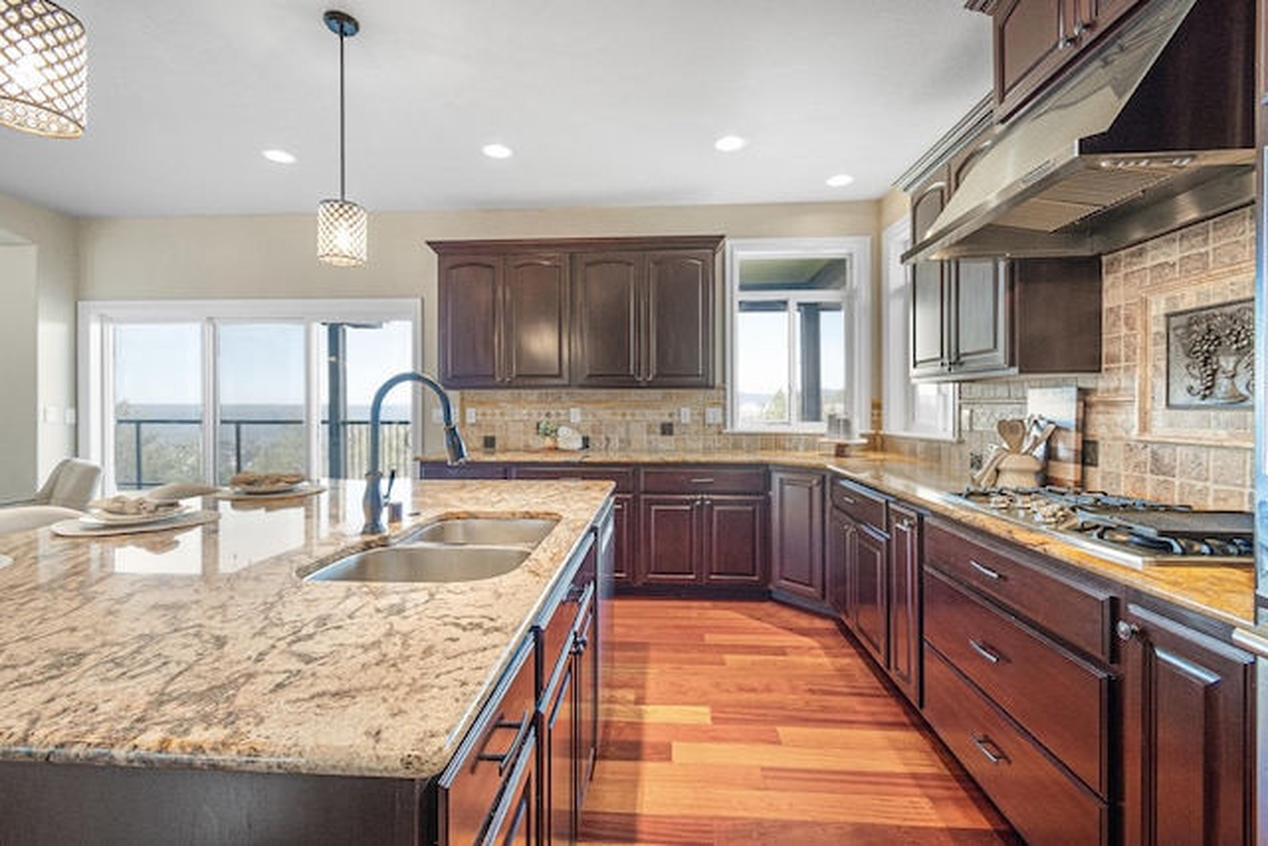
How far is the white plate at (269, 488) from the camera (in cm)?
203.1
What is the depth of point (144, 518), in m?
1.478
